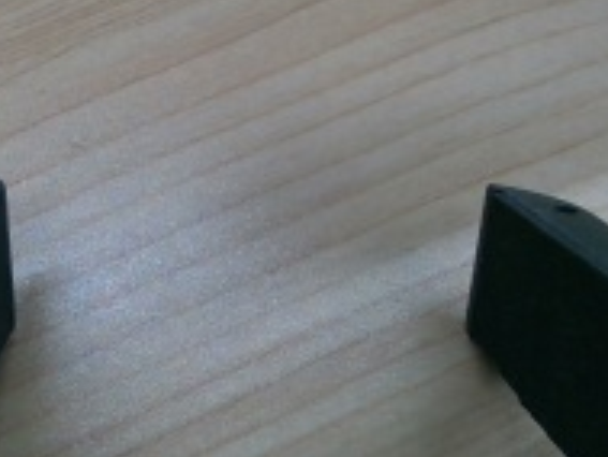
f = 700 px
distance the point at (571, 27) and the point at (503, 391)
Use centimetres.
7.5 centimetres

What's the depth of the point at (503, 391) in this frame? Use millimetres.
110 millimetres

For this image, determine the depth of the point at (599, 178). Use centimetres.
12.9 centimetres

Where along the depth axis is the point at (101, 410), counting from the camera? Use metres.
0.098 metres

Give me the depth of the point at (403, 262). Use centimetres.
11.7 centimetres

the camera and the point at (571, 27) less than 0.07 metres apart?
No

